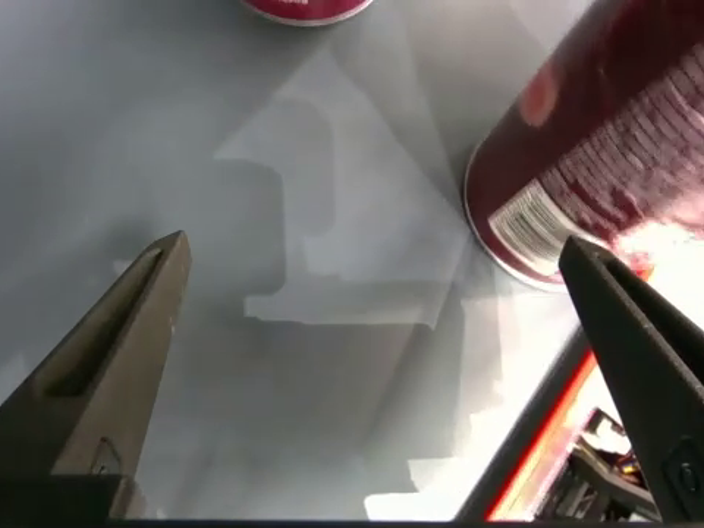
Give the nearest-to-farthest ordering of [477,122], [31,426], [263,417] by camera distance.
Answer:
[31,426]
[263,417]
[477,122]

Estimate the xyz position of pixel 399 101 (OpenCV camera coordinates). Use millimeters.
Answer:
(17, -60, 180)

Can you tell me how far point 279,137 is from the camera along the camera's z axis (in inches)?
6.82

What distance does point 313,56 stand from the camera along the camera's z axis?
0.598 ft

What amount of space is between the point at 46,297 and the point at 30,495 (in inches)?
4.40

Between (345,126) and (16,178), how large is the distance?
11.5cm

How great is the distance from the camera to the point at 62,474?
6.6 cm

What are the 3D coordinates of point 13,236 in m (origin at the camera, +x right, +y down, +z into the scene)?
(-0.113, -0.009, 0.157)

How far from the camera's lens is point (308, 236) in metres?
0.165

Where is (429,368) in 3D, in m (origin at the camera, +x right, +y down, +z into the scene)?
(0.025, 0.034, 0.158)

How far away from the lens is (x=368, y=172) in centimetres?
17.3

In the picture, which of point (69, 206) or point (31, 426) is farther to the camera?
point (69, 206)

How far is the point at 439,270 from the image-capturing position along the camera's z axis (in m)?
0.166

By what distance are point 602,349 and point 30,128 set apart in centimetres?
19.1

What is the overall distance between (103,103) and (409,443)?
0.158 m

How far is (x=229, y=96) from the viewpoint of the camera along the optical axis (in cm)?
17.6

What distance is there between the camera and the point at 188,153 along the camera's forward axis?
0.169 metres

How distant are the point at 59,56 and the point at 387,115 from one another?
0.401 feet

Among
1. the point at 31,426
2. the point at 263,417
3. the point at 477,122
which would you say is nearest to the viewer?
the point at 31,426

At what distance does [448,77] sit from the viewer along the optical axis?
18.4 cm

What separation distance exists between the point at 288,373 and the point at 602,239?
9.8cm

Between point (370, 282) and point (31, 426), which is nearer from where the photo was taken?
point (31, 426)
